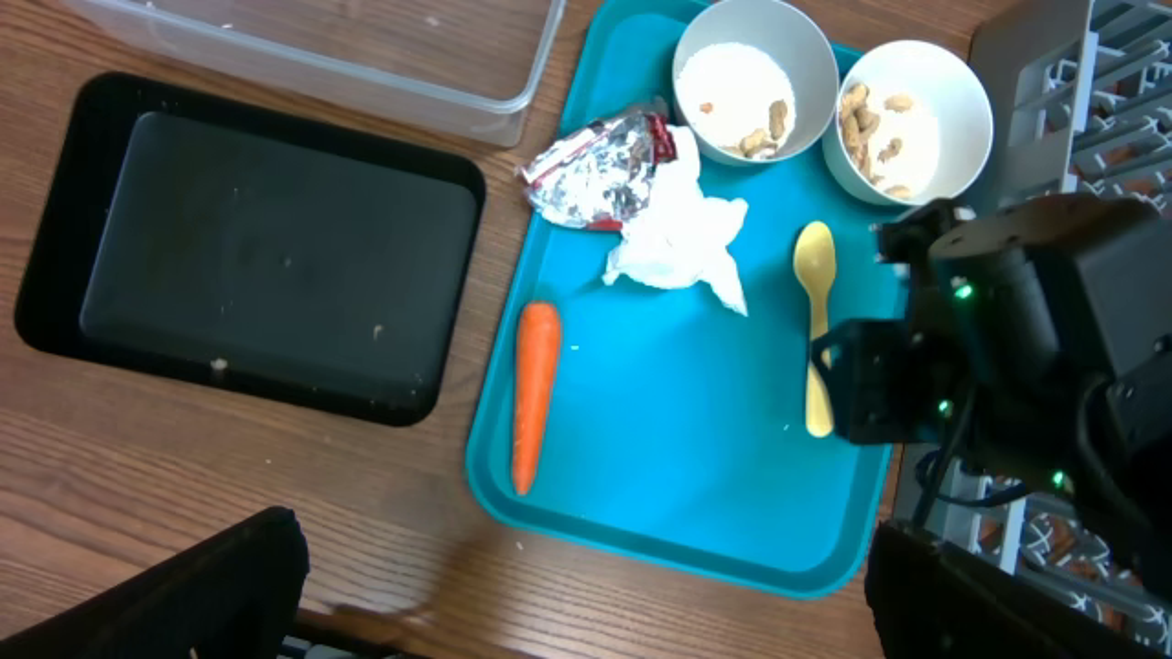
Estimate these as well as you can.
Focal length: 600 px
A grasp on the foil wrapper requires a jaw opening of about 6.9 cm.
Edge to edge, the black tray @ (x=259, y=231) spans 27.2 cm.
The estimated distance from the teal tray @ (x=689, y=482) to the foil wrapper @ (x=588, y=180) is 23.0 cm.
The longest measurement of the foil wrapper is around 10.2 cm.
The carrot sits 40.8 cm from the camera.
